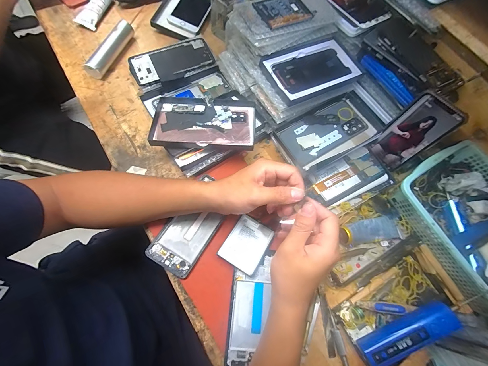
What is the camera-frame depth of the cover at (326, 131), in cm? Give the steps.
Edges: (289, 155), (365, 117)
Real size across the line of sight ≈ 15.2 cm
Size in the image = √((365 − 289)² + (155 − 117)²) = 85 px
Focal length ≈ 230 px
Distance = focal length × real size ÷ size in the image = 230 × 15.2 ÷ 85 = 41.1 cm
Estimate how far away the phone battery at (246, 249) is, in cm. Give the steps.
Edges: (261, 223), (233, 266)
Real size across the line of sight ≈ 8.2 cm
Size in the image = √((261 − 233)² + (266 − 223)²) = 51 px
Distance = focal length × real size ÷ size in the image = 230 × 8.2 ÷ 51 = 37.0 cm
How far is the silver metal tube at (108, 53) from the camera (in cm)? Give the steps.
Edges: (129, 23), (90, 76)
Real size across the line of sight ≈ 14.1 cm
Size in the image = √((129 − 90)² + (76 − 23)²) = 66 px
Distance = focal length × real size ÷ size in the image = 230 × 14.1 ÷ 66 = 49.1 cm
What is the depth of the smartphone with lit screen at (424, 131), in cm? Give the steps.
Edges: (378, 160), (450, 103)
Real size across the line of sight ≈ 16.3 cm
Size in the image = √((450 − 378)² + (160 − 103)²) = 92 px
Distance = focal length × real size ÷ size in the image = 230 × 16.3 ÷ 92 = 40.8 cm
